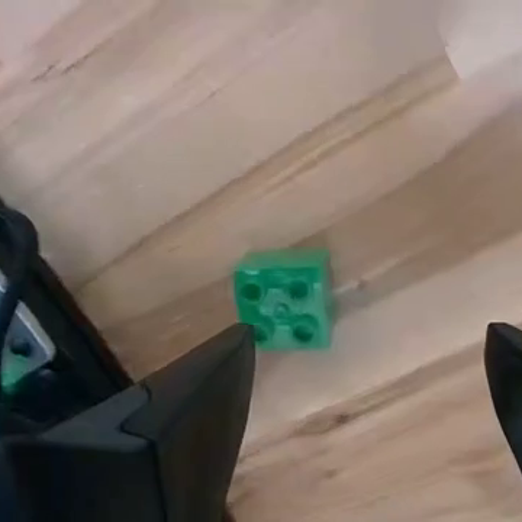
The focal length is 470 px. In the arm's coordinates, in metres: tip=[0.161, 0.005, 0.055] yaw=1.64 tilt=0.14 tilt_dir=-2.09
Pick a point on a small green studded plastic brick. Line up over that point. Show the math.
Small green studded plastic brick: at (283, 296)
Spot straight below the gripper: (381, 265)
Error right in the image ≈ -0.033 m
Error up in the image ≈ -0.007 m
Image right, in the arm's axes = (cos(yaw), sin(yaw)) = (cos(1.64), sin(1.64)) = (-0.069, 0.998)
Image up, in the arm's axes = (-sin(yaw), cos(yaw)) = (-0.998, -0.069)
Move = error right * image right + error up * image up = -0.033 * (-0.069, 0.998) + (-0.007) * (-0.998, -0.069) = (0.009, -0.032) m
New position = tip + move = (0.161, 0.005) + (0.009, -0.032) = (0.170, -0.027) m
Length of the move = sqrt(0.009^2 + (-0.032)^2) = 0.033 m
Lined up before the move (within 0.02 m)? 0.033 >= 0.02, so no
